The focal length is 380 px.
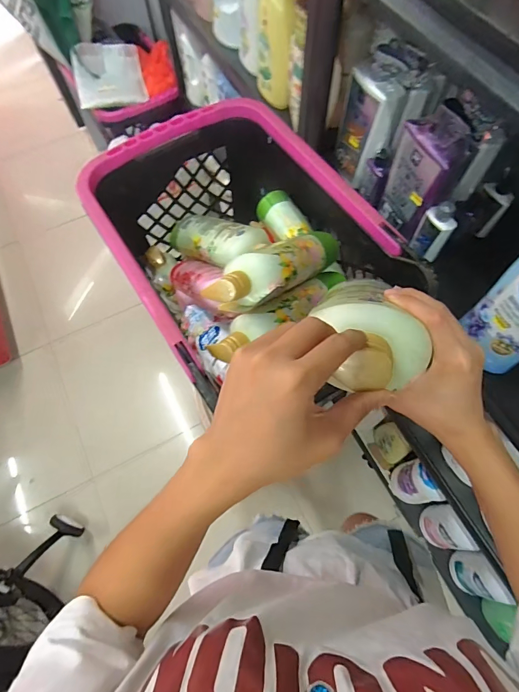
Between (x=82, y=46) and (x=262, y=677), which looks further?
(x=82, y=46)

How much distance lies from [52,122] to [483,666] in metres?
2.426

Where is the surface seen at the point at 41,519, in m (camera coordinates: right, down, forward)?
(-0.764, 0.607, 1.320)

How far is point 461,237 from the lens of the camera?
2.083 feet

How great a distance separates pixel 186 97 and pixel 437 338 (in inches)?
56.52

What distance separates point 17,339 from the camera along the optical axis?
1525 millimetres

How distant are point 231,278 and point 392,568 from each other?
0.438 m

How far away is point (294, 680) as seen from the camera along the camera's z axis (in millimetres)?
210

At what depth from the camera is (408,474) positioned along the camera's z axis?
1.056 m

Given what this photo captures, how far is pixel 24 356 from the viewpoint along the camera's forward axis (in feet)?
4.952

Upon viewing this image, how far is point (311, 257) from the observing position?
1.791 ft

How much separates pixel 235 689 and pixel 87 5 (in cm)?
191.5

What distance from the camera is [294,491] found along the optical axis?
1269 mm

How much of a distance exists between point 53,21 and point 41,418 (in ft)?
4.712

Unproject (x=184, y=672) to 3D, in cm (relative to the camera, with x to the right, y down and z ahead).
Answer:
(-4.0, 17.5, 20.2)

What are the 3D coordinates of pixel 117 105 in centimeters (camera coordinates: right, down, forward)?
(-50.6, -85.4, 133.8)

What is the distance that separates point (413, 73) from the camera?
55.0 centimetres

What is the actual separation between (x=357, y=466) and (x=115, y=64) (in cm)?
174.5

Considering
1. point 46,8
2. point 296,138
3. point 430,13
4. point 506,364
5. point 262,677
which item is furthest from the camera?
point 46,8

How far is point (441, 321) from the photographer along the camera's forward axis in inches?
10.57

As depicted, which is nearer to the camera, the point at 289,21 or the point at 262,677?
the point at 262,677

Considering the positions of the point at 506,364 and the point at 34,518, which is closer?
the point at 506,364

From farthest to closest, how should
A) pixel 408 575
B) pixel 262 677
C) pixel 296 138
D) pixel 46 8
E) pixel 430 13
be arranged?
pixel 46 8 > pixel 296 138 > pixel 408 575 > pixel 430 13 > pixel 262 677
